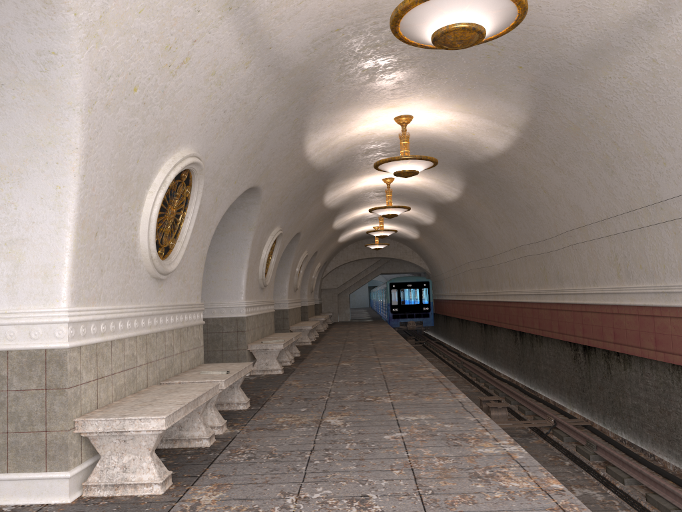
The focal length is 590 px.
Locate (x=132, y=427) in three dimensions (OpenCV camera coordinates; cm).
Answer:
(-136, 111, 384)

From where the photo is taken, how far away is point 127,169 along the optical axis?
4432 millimetres

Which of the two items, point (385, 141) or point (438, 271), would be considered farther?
point (438, 271)

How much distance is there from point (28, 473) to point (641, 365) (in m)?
7.40

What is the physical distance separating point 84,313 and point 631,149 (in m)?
5.99

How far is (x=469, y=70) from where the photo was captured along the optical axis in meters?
7.26

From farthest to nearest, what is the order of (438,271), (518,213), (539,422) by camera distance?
(438,271)
(518,213)
(539,422)

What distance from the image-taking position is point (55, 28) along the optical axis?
3.15 m

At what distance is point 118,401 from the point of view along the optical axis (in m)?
4.49

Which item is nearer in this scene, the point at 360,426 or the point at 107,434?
the point at 107,434

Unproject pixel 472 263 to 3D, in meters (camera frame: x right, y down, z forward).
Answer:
(4.03, 0.21, 18.10)

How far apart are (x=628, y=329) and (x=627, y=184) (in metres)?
2.11

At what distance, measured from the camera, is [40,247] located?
12.7ft

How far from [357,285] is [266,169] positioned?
22793 mm

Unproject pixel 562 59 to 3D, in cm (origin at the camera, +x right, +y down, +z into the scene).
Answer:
(234, -208, 625)

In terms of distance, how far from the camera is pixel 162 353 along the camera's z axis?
5.63 meters

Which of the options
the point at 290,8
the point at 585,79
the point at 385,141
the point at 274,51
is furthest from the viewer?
the point at 385,141

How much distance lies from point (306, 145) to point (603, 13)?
15.1 feet

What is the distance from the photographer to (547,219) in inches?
410

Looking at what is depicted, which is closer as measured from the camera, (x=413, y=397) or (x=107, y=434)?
(x=107, y=434)

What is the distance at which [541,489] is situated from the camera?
12.0 feet

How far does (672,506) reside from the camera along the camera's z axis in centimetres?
581

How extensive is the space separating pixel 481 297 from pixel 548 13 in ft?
41.9
